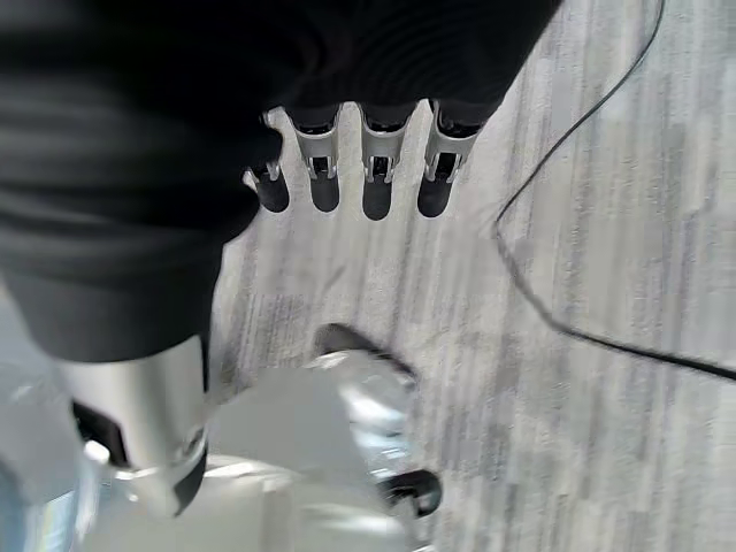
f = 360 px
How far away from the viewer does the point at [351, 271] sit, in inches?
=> 24.7in
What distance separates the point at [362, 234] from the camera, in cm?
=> 63.2cm
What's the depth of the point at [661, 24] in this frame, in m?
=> 0.586m
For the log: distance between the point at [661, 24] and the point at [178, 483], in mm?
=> 887mm
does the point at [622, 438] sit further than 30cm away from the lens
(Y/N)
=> Y
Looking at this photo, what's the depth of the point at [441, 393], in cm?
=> 59.1cm
